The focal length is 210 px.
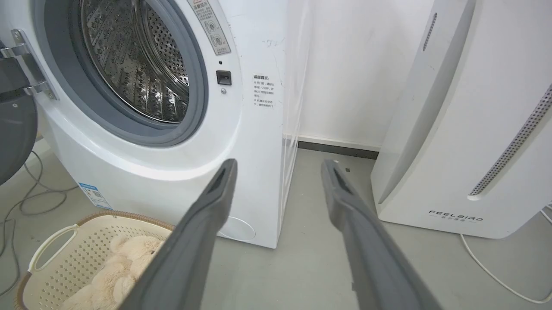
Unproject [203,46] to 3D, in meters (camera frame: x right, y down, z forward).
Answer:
(-0.104, -0.156, 0.309)

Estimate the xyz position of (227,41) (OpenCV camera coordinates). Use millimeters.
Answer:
(-66, -157, 297)

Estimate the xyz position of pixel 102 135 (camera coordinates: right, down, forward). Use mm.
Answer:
(-397, -39, 480)

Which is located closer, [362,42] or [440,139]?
[440,139]

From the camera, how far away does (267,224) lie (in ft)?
1.672

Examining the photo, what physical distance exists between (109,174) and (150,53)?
1.163 ft

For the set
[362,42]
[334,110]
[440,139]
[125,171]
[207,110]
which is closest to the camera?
[207,110]

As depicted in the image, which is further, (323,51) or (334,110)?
(334,110)

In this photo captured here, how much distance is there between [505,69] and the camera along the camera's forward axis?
35.1 cm

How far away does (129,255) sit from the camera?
45.2cm

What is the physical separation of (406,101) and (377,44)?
0.806 feet

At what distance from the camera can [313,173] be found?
863 millimetres

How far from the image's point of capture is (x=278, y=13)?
248 mm

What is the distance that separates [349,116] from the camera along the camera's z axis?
841 mm

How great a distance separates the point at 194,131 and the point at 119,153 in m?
0.241

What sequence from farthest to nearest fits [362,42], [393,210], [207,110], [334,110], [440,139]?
[334,110] → [362,42] → [393,210] → [440,139] → [207,110]

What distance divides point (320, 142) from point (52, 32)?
2.817 ft

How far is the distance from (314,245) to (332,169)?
1.917 feet

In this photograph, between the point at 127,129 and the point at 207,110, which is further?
the point at 127,129

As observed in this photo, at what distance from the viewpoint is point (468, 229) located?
1.957 feet

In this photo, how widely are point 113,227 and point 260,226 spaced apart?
382mm

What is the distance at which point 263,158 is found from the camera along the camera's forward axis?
0.385m

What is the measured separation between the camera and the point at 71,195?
75.2 cm
